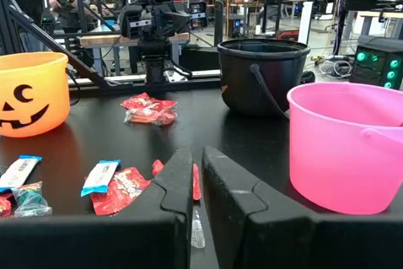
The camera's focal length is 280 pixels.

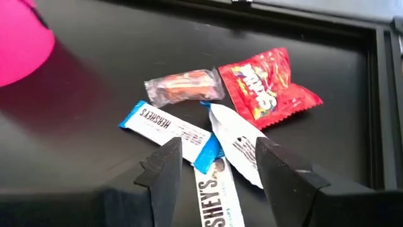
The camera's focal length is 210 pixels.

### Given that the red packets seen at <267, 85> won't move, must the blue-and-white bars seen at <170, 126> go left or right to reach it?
right

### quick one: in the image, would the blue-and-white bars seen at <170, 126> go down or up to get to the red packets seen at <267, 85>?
up

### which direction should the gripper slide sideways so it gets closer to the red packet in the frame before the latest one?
left

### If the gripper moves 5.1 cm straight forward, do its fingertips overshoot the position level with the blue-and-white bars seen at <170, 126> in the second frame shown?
Nope.

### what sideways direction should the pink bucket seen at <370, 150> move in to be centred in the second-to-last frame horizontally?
left

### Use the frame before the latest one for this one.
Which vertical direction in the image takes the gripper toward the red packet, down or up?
down

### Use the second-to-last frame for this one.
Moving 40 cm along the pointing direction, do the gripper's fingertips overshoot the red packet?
Yep.

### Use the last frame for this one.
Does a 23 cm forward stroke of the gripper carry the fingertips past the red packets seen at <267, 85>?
Yep.

